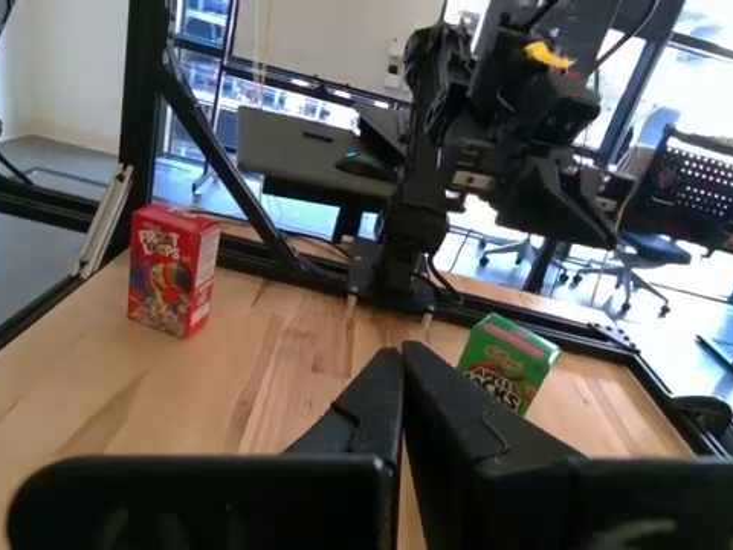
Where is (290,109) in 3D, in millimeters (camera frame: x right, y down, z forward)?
(-471, -1029, 3073)

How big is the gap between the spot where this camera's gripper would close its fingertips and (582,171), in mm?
335

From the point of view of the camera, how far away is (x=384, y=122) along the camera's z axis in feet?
4.145

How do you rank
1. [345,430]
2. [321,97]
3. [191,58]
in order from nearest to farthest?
[345,430] → [321,97] → [191,58]

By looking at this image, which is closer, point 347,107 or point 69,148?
point 347,107

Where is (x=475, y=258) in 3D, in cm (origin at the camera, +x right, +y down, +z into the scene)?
(75.4, -10.9, 344.6)

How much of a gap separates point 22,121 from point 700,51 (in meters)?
4.702

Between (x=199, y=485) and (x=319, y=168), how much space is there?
3.293 ft

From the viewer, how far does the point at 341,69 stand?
2.948m

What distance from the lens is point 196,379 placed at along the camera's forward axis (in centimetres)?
46.3

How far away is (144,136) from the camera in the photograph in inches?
23.51

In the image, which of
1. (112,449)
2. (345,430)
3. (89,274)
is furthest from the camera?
(89,274)

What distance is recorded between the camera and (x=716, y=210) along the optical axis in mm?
2169

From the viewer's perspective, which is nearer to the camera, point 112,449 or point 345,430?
point 345,430

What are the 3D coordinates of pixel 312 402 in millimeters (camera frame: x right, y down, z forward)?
(-52, 123, 478)

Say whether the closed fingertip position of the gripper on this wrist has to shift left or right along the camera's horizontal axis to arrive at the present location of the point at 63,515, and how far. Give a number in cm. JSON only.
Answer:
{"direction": "left", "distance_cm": 3.1}

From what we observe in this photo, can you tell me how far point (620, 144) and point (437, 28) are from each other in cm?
344.5

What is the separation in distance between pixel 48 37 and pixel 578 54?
3.544 metres

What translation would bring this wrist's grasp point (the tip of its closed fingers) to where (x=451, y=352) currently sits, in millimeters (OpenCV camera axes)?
(99, 79, 521)

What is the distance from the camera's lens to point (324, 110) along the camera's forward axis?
306.7 centimetres

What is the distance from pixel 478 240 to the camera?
3.663 meters

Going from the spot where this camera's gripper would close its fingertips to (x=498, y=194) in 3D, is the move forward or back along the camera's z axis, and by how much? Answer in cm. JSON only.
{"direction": "forward", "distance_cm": 27.5}

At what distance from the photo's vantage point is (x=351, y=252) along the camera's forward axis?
769mm

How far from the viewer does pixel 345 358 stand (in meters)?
0.559

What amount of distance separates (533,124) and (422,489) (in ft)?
1.185

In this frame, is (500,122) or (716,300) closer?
(500,122)

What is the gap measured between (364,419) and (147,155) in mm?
627
